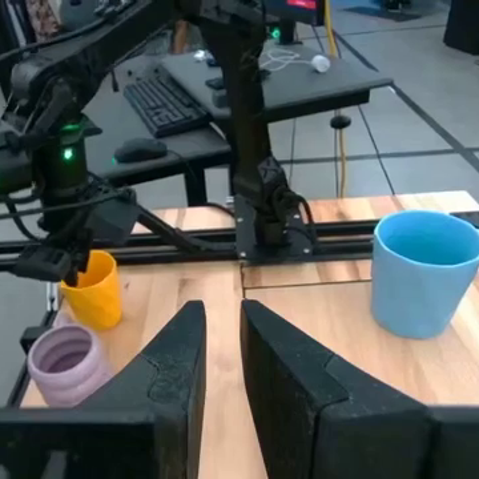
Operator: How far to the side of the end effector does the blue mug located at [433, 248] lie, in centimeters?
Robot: right by 22
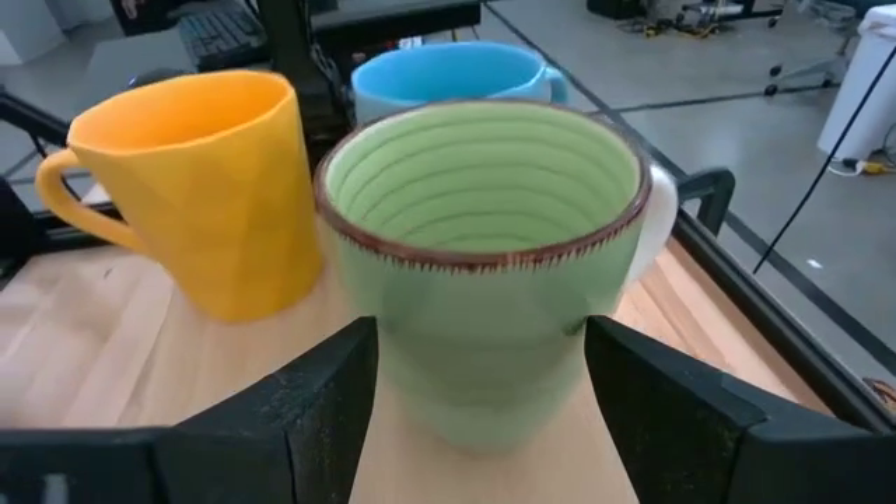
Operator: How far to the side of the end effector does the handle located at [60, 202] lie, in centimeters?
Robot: left by 18
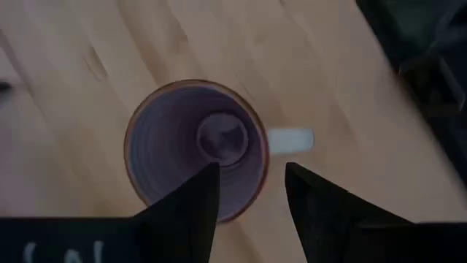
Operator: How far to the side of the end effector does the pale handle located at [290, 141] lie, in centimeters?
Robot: right by 4
